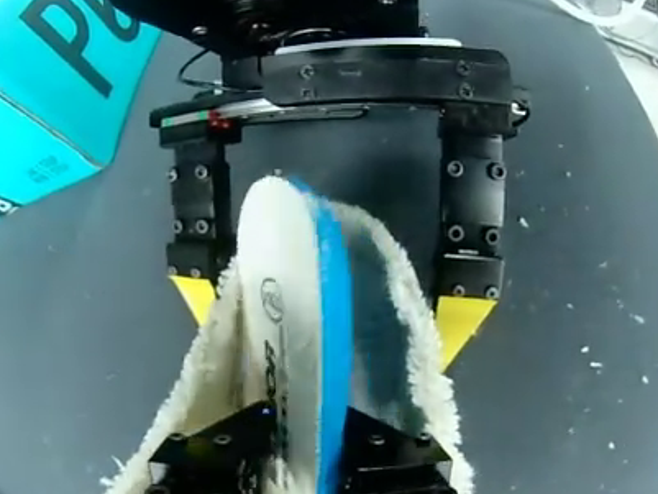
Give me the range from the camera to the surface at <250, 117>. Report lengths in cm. ~11.9 cm
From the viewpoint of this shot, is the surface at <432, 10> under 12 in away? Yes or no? Yes
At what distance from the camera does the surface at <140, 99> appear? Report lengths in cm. ~23.0 cm
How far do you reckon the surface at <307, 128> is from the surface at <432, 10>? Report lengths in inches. ~5.8 in
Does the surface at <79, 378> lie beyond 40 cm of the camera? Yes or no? No
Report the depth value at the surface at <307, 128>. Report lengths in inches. ~7.3 in
